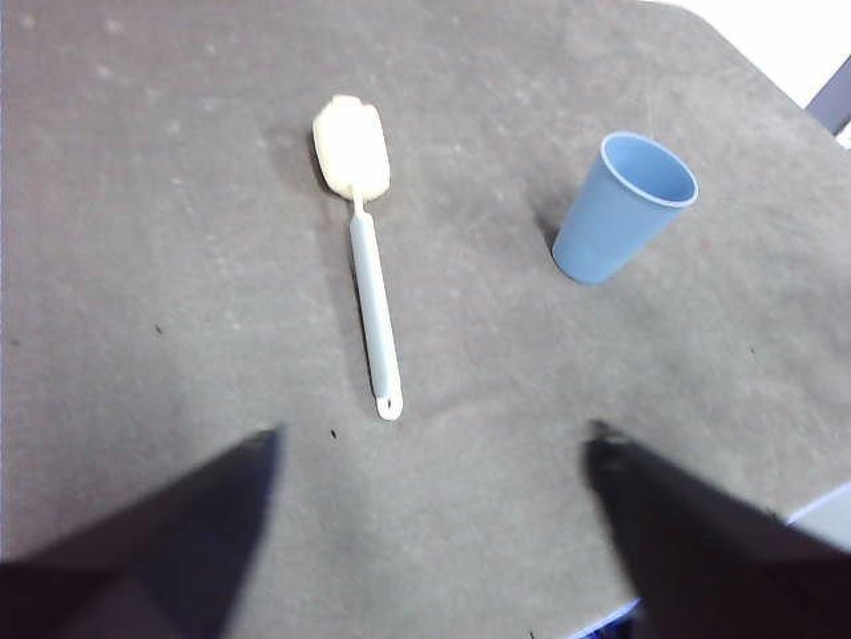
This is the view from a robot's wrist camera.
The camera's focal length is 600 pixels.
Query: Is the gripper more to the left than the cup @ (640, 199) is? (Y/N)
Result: Y.
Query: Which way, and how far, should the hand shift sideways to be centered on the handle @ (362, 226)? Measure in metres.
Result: 0.055 metres to the left.
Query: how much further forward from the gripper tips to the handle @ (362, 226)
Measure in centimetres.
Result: 33.6 centimetres.
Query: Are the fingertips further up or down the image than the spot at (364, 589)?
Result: Up.
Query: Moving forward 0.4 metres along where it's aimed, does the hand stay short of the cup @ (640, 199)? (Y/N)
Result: N.
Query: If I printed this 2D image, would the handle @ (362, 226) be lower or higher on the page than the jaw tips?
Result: Higher.
